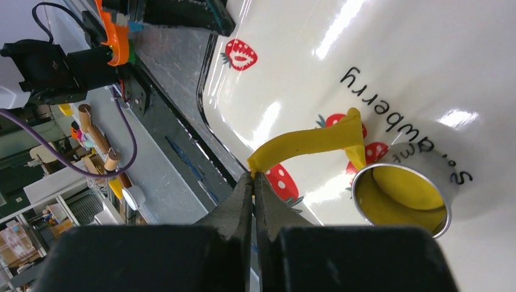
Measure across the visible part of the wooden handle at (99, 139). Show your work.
Actual size ≈ 9.2 cm
Opposite edges: (89, 125), (108, 151)
Apparent size = √((108 - 89)² + (151 - 125)²) = 32 px
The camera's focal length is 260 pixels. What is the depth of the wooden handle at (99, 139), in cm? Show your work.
Depth = focal length × actual size / apparent size = 260 × 9.2 / 32 = 74.8 cm
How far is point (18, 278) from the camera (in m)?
0.87
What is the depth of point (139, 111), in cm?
47.3
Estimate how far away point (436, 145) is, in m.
0.17
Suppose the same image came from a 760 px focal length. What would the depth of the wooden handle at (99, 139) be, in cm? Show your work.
Depth = focal length × actual size / apparent size = 760 × 9.2 / 32 = 218.5 cm
